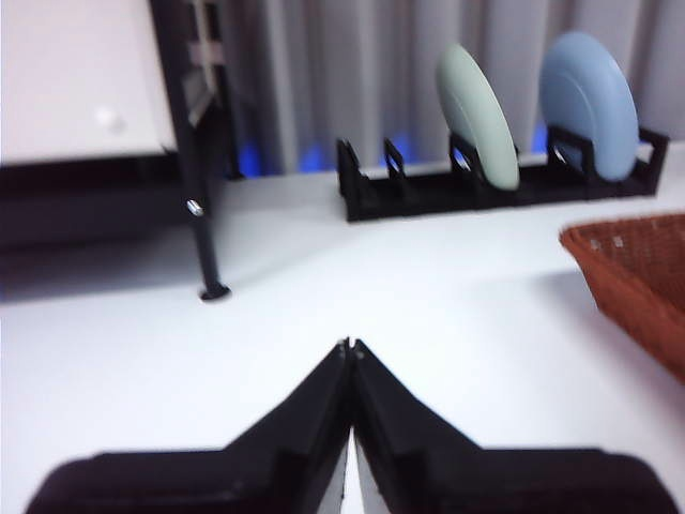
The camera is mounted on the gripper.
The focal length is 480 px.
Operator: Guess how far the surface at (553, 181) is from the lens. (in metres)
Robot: about 0.639 m
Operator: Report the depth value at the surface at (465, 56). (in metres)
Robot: about 0.543 m
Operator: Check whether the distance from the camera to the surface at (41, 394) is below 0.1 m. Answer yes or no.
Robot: no
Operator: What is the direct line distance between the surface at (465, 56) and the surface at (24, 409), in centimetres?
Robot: about 52.6 cm
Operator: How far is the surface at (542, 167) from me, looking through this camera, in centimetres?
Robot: about 69.4 cm
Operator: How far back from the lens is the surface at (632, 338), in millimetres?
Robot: about 377 mm
